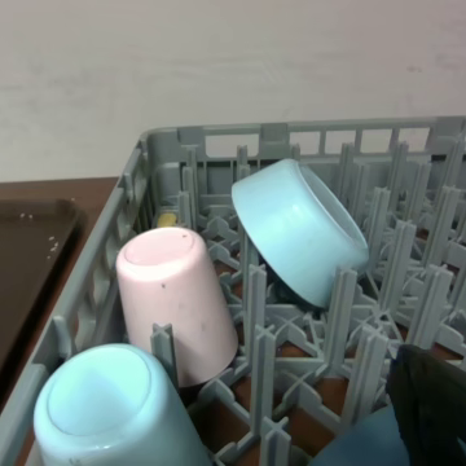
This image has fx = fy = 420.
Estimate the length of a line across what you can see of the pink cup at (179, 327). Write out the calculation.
True size ≈ 10.2 cm
Endpoints: (147, 232), (198, 383)
Apparent size = √((198 - 147)² + (383 - 232)²) = 159 px
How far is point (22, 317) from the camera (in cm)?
36.1
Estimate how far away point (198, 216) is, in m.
0.474
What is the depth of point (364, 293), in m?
0.355
